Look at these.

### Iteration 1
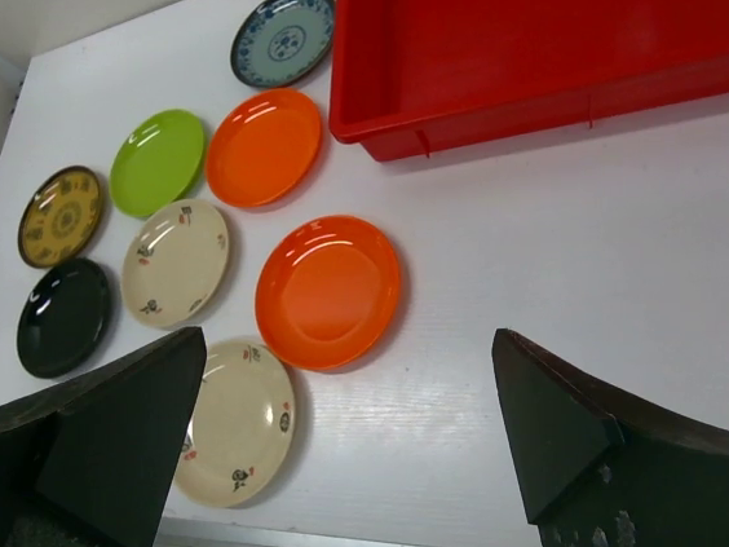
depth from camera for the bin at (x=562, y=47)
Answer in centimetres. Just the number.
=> 47.0
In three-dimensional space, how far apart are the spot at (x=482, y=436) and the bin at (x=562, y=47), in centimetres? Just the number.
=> 35.9
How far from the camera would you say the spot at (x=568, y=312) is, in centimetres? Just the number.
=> 39.7
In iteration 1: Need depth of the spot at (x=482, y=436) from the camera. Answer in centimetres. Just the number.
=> 39.3

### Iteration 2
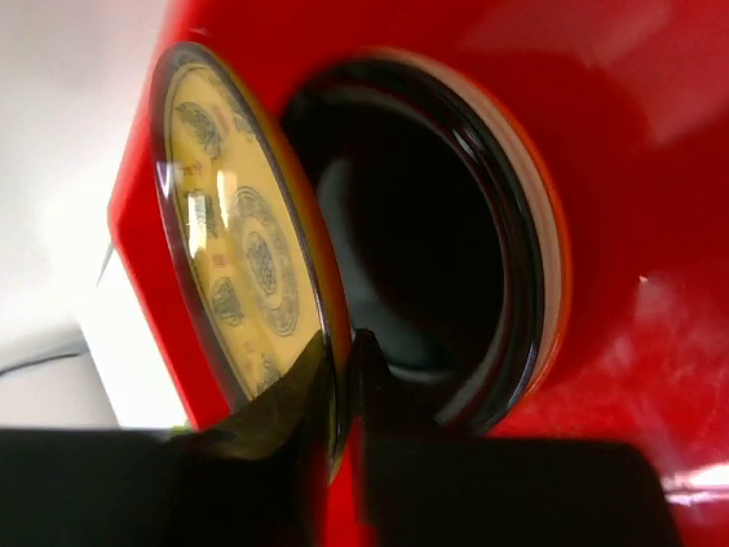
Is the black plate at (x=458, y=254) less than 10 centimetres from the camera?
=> No.
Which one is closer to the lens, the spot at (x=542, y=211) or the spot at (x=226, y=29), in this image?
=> spot at (x=542, y=211)
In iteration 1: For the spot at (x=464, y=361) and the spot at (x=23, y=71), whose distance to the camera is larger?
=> spot at (x=23, y=71)
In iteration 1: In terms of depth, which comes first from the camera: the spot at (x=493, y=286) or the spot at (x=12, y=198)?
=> spot at (x=493, y=286)
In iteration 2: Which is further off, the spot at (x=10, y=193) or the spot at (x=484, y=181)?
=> spot at (x=10, y=193)
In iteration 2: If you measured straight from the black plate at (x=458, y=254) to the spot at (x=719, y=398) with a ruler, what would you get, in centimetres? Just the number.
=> 8.8
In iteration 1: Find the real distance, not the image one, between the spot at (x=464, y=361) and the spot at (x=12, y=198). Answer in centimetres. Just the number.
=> 72.6
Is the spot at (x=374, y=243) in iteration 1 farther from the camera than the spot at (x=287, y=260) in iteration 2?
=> Yes.
